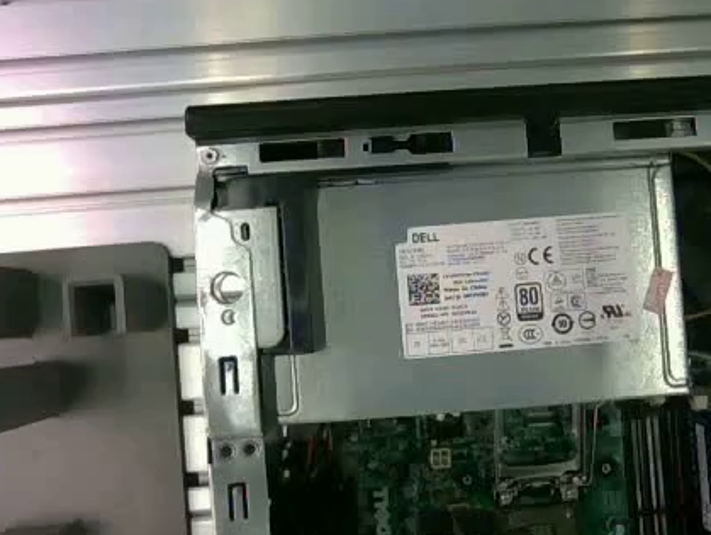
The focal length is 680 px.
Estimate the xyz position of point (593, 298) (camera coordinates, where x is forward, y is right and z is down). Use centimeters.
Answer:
(21.5, 7.8, 1.0)

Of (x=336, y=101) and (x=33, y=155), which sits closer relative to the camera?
(x=336, y=101)

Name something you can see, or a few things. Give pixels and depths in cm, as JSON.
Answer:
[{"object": "power supply", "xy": [481, 291], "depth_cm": 21.7}]

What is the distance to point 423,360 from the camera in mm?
217

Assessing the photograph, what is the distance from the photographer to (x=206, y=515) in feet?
1.237

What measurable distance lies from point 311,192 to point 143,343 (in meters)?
0.200

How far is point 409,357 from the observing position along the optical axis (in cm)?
21.8

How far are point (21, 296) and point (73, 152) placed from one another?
0.086 metres

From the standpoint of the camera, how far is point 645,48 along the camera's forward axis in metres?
0.380

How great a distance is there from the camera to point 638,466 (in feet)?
1.127

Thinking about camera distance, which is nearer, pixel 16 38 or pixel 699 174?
pixel 699 174

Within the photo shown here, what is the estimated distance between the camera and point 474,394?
0.216 metres

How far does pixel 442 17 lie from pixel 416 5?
16 millimetres

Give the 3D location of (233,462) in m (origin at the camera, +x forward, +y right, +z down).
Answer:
(0.205, -0.037, 0.059)

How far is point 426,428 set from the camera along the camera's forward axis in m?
0.353

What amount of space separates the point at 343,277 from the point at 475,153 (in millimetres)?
58

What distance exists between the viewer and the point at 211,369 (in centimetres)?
20.8
